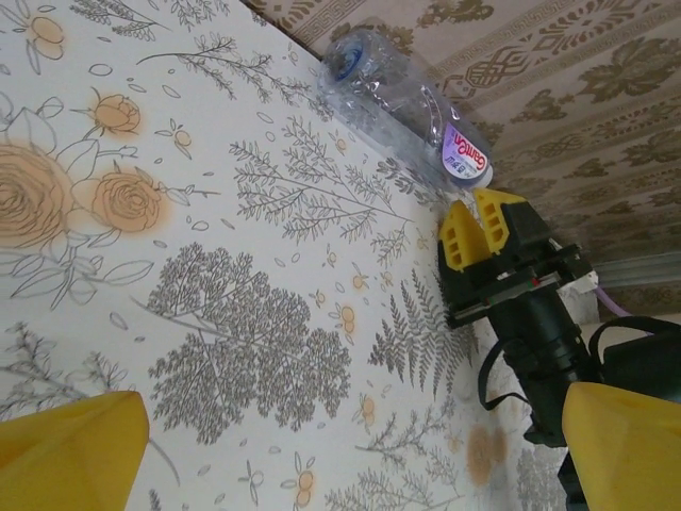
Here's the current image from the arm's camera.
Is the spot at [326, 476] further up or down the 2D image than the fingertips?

In the 2D image, the spot at [326, 476] appears further down.

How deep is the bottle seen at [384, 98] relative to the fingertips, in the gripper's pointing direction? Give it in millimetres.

Estimated 243 mm.

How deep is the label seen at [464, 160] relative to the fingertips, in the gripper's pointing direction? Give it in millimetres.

Estimated 252 mm.

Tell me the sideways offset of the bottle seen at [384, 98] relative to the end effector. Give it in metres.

I'd say 0.026 m right.

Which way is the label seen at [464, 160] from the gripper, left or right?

Easy: right.

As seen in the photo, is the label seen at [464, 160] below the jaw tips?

No.

